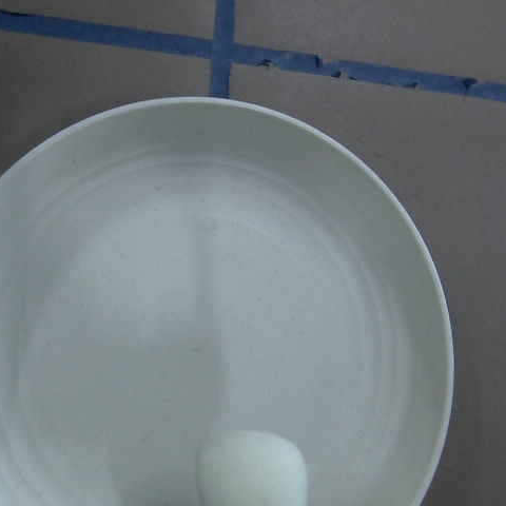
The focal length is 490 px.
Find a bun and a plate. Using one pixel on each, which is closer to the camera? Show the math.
Bun: pixel (252, 470), depth ≈ 17.8 cm
Plate: pixel (88, 296), depth ≈ 20.3 cm
Comparison: 17.8 < 20.3
Answer: bun
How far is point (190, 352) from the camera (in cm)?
20.6
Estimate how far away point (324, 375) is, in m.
0.213
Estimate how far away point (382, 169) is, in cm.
23.8
